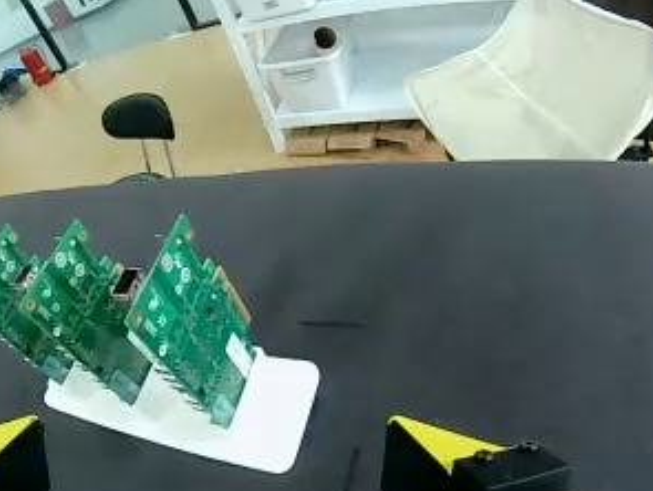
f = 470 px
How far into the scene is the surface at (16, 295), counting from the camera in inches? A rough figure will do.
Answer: 11 inches
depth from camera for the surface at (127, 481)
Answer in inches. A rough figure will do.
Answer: 11 inches
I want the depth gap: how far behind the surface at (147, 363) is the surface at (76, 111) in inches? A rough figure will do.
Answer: 100 inches
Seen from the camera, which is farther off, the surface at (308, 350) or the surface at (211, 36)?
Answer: the surface at (211, 36)
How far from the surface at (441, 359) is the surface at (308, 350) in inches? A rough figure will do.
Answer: 4 inches
